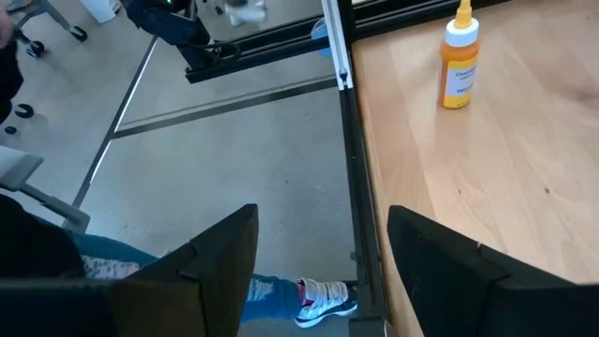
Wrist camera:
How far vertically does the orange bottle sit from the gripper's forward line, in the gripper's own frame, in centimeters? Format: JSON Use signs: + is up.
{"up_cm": 4.9}
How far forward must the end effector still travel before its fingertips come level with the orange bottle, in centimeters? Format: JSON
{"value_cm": 22.0}
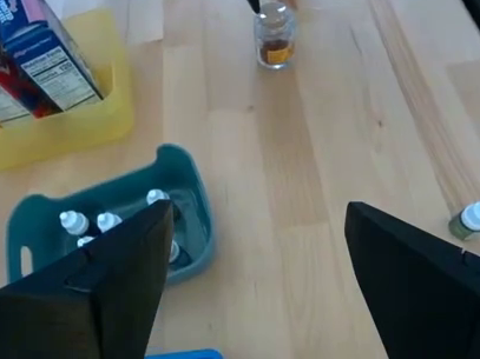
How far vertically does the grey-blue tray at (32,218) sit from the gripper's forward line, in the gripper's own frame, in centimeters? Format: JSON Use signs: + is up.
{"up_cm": -10.2}
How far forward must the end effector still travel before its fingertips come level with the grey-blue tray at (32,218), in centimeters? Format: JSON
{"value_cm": 17.5}
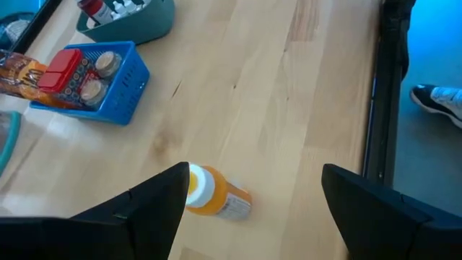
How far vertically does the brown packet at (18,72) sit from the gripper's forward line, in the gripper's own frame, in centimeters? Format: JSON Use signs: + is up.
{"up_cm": 2.4}
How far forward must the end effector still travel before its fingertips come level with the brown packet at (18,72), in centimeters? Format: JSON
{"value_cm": 23.0}
